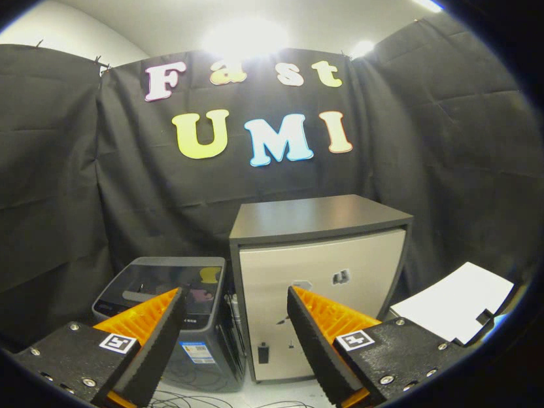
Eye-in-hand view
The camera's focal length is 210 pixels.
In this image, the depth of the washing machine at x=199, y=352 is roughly 37.1cm.
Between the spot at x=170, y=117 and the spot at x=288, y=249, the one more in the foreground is the spot at x=288, y=249.
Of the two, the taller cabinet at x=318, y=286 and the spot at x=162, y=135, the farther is the spot at x=162, y=135.
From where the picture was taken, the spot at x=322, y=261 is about 38.2cm away.
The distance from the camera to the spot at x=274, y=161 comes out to 114.9cm.
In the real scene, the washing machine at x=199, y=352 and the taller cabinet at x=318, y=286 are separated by 33.9cm, point to point.
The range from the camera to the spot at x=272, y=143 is 113.7cm.
